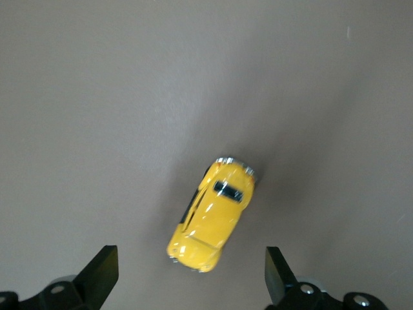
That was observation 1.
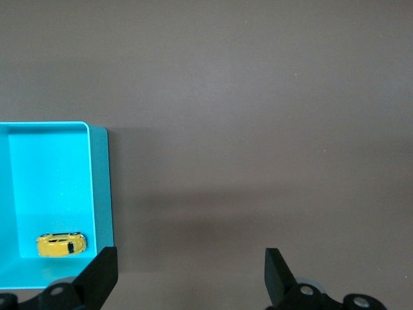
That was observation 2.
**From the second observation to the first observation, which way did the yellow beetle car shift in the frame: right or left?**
Right.

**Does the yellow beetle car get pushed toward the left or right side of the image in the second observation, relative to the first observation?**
Left.

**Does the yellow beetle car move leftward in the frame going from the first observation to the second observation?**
Yes.

